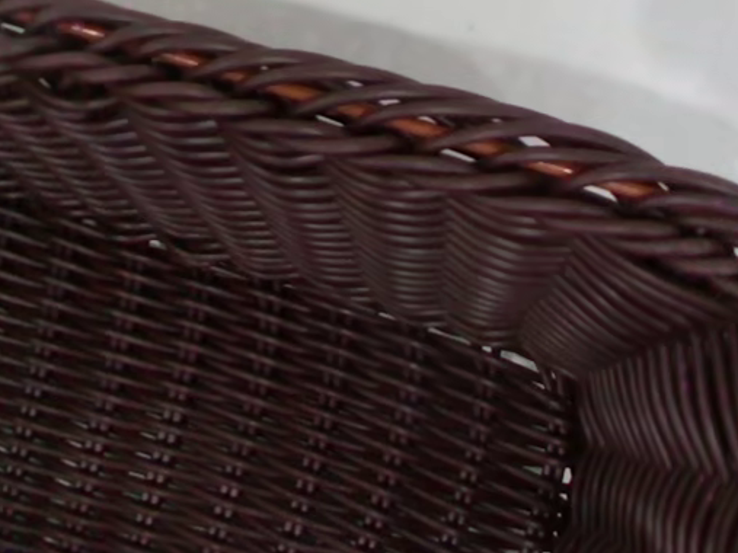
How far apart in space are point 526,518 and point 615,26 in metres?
0.14

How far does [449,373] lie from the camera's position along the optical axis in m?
0.24

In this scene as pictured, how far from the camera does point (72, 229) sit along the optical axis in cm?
24.2

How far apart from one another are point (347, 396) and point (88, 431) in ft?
0.23

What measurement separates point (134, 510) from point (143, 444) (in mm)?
17

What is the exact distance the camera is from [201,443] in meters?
0.24

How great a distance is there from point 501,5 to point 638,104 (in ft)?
0.16

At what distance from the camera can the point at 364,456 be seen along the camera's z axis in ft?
0.77

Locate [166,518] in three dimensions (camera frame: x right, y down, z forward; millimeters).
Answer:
(-54, 65, 239)

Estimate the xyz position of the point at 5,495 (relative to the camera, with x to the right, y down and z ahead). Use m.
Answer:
(-0.099, 0.059, 0.245)

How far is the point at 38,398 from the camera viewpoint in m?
0.24

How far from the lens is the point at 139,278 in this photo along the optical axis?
0.24 metres

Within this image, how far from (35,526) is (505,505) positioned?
4.99 inches

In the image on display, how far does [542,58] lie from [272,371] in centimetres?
11.8

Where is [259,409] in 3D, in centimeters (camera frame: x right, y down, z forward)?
(-2.9, 3.6, 23.9)

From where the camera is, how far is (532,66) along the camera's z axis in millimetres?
255

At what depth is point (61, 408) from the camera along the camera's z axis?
0.24m

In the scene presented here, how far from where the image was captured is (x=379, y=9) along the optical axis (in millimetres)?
257
